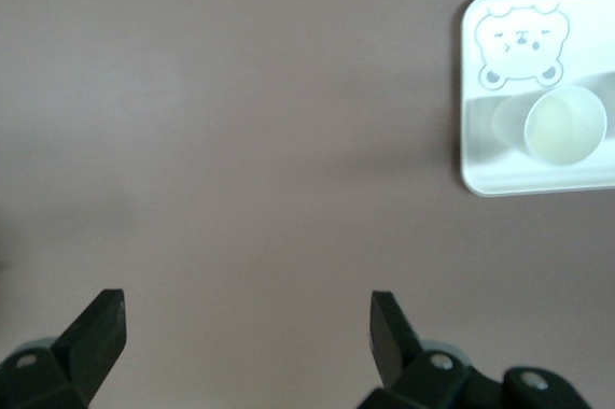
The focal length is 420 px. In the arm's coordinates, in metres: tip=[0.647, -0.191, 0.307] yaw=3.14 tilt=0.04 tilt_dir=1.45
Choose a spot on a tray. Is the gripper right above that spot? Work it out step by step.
Tray: pixel (530, 178)
Spot straight below the gripper: (266, 173)
Offset right in the picture ≈ 0.301 m
Offset up in the picture ≈ -0.012 m
Picture right, in the arm's axes = (cos(yaw), sin(yaw)) = (cos(3.14), sin(3.14)) = (-1.000, 0.002)
Picture up, in the arm's axes = (-sin(yaw), cos(yaw)) = (-0.002, -1.000)
Move = offset right × picture right + offset up × picture up = 0.301 × (-1.000, 0.002) + (-0.012) × (-0.002, -1.000) = (-0.301, 0.013) m
Goal = tip + move = (0.647, -0.191) + (-0.301, 0.013) = (0.346, -0.178) m
Length of the move = √((-0.301)² + 0.013²) = 0.301 m
Lined up (within 0.02 m)? 0.301 ≥ 0.02, so no
